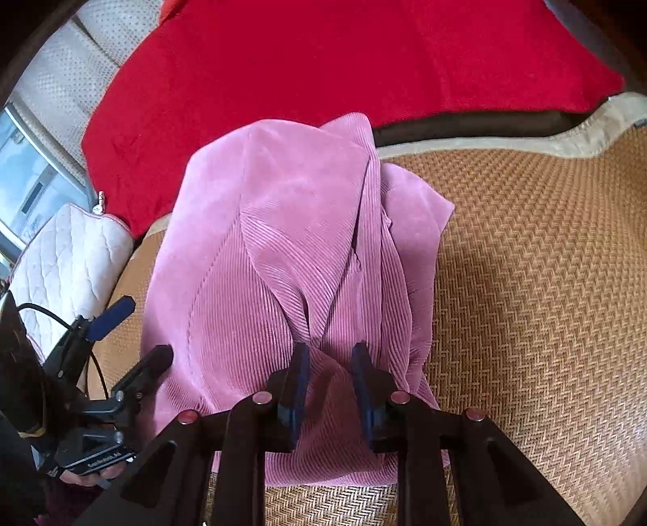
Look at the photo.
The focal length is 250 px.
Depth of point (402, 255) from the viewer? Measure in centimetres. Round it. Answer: It's about 14 cm away.
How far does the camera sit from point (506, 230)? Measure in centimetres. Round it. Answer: 16 cm or so.
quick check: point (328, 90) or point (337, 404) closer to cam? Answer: Point (337, 404), it seems.
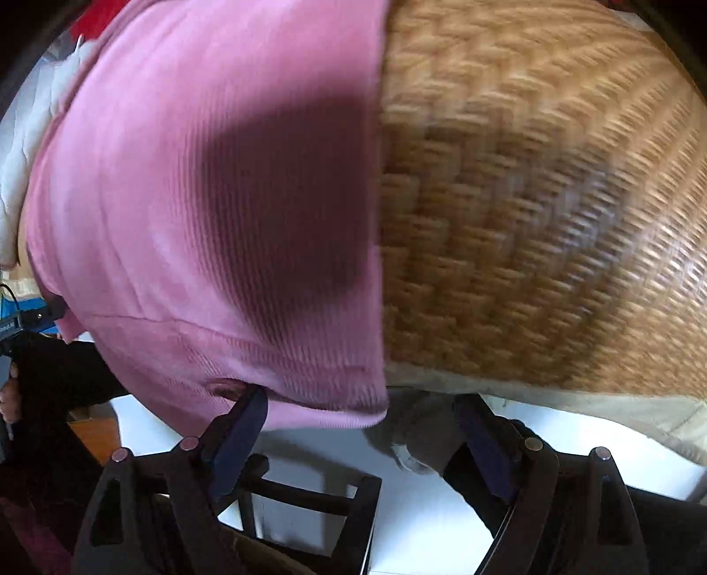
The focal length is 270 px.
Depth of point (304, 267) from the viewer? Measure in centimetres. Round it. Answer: It's about 7 cm away.
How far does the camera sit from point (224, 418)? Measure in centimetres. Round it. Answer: 8 cm or so.
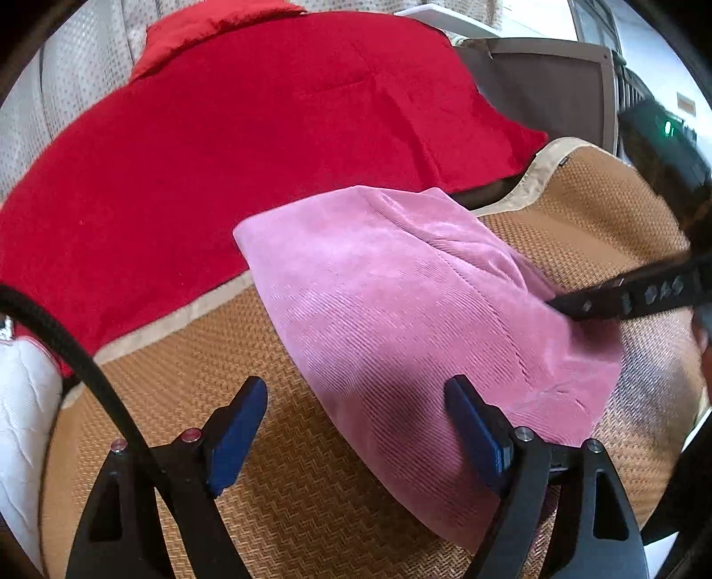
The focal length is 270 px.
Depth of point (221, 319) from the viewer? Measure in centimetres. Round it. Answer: It's about 29 cm away.
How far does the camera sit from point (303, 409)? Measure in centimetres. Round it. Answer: 19 cm or so.
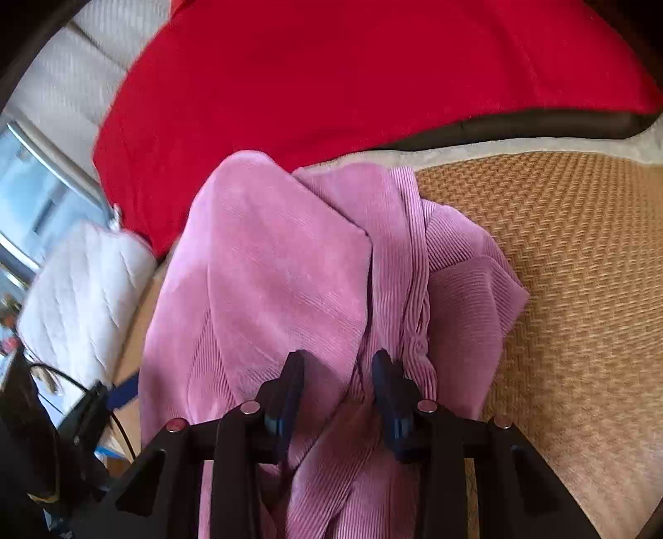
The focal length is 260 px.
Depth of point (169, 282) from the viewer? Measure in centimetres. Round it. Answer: It's about 18 cm away.
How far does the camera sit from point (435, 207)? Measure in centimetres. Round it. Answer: 14 cm or so.
